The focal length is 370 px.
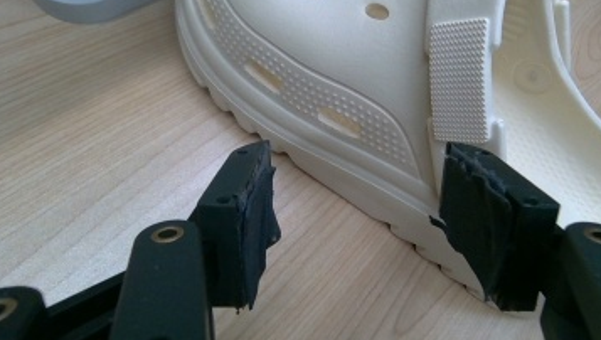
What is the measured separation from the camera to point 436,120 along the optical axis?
0.375 feet

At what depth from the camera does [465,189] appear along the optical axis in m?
0.088

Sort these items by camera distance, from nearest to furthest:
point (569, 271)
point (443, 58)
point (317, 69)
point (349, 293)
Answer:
point (569, 271) → point (443, 58) → point (317, 69) → point (349, 293)

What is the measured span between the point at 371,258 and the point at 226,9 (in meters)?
0.121

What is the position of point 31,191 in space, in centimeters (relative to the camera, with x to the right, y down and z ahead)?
(-10.3, 0.8, 14.6)

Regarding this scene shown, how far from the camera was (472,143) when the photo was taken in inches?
4.24

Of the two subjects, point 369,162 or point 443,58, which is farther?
point 369,162

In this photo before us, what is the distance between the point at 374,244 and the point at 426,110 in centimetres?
7.3

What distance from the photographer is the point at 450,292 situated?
16.8 centimetres

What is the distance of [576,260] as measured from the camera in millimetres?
61

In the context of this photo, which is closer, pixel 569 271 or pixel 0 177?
pixel 569 271

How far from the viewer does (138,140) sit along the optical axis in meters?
0.162

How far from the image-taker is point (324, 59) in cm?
13.0

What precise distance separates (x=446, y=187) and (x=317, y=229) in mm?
78

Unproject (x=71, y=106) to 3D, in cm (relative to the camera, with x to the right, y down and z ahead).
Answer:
(-9.8, -2.7, 16.2)

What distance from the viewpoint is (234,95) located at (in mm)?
159

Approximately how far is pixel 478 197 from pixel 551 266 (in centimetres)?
2.0

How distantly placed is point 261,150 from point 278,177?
71mm

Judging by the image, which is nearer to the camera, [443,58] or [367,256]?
[443,58]

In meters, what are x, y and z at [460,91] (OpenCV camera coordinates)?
(0.048, -0.023, 0.106)

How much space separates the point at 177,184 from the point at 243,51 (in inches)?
2.45

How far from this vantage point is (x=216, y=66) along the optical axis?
15.7cm

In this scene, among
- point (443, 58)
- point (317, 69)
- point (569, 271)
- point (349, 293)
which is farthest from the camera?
point (349, 293)
